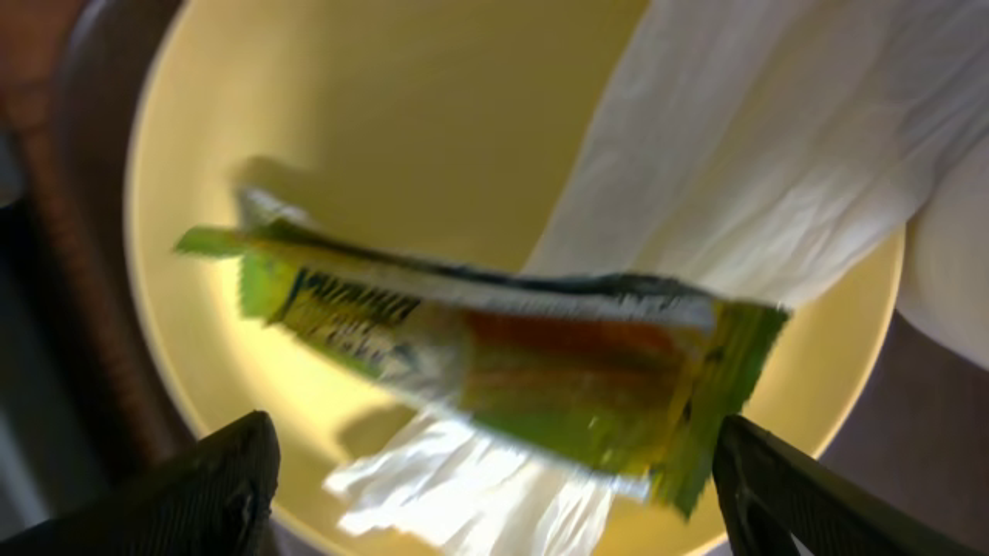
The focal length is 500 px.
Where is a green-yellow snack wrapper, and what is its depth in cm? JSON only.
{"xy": [598, 365], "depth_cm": 10.9}
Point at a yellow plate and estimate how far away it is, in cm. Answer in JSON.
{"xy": [396, 108], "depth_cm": 13.8}
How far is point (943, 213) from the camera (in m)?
0.103
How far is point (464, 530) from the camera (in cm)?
13.6
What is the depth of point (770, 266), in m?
0.120
